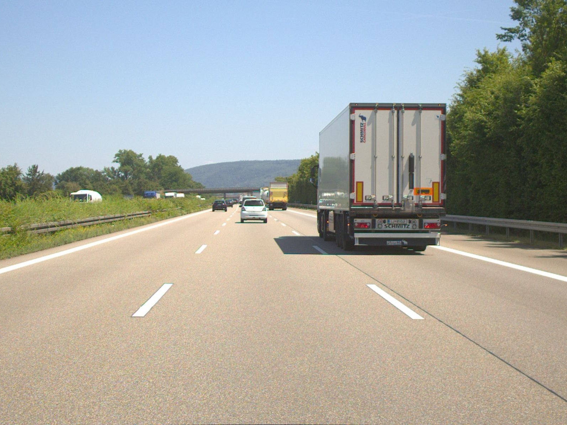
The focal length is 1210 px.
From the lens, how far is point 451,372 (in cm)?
1065

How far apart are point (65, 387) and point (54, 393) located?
0.30m

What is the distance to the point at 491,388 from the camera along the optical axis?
9.86m

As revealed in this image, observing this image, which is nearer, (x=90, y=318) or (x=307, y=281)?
(x=90, y=318)

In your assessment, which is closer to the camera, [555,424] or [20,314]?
[555,424]

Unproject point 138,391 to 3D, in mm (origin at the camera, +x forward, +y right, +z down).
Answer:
(9459, -1131, 1384)

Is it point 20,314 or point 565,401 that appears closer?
point 565,401

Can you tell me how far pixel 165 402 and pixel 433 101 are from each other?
23.3 metres

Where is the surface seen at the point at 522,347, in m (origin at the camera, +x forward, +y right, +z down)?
(12.53, 2.45, 1.38)

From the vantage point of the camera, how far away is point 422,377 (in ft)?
34.3

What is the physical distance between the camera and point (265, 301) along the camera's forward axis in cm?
1794

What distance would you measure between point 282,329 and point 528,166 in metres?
41.3

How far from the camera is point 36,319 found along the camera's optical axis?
14951 mm

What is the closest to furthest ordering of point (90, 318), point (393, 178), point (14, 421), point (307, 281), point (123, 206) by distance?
point (14, 421), point (90, 318), point (307, 281), point (393, 178), point (123, 206)

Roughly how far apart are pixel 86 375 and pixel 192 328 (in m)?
3.87

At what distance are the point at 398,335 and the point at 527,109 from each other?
1580 inches

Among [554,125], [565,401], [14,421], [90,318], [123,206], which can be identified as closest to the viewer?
[14,421]

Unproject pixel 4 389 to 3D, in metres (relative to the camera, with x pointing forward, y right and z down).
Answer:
(9.50, -2.19, 1.38)

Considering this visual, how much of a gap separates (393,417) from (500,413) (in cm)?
80

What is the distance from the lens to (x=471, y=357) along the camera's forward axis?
11658 mm

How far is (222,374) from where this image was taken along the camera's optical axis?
10358 millimetres

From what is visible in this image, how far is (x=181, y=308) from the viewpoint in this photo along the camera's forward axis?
1655cm

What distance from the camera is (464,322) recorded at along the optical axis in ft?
49.2
